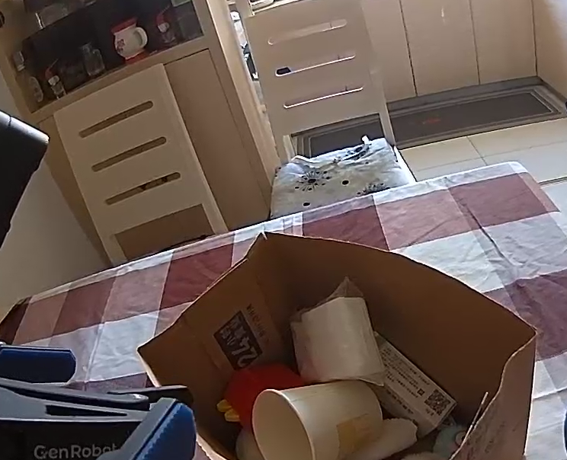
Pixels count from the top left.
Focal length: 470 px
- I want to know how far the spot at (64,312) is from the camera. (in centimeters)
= 69.0
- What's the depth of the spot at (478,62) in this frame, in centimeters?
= 236.2
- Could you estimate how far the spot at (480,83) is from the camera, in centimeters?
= 243.7
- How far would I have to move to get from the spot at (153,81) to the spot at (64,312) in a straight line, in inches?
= 27.0
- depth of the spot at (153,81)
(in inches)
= 45.4
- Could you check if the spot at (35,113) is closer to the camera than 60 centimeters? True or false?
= false
